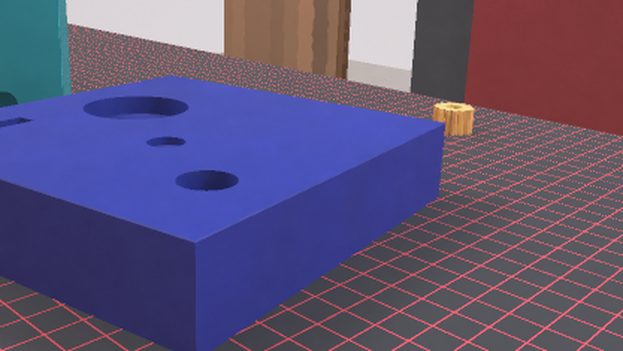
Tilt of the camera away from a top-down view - 72 deg
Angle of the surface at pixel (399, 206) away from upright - 0 deg
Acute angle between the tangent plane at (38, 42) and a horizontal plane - 90 deg
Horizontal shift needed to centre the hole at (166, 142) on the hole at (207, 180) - 0.05 m
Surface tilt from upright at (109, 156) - 90 deg
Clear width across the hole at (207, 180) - 0.02 m
